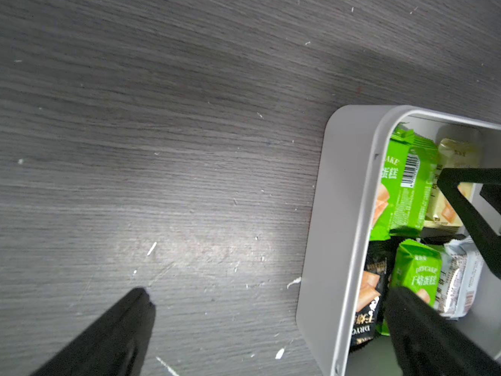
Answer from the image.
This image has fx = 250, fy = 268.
Find: distance between gripper tips and the storage box at (360, 127). (in centimetres) Round it. Spell it out.
Eleven centimetres
For alignment with the green DRYCAKE packet at (418, 263), would you move the gripper left or right?
Right
Quick check: fingertips to the green DRYCAKE packet at (418, 263), along the approach axis, how far, in centimetres? Round it. Spell it out.
Eight centimetres
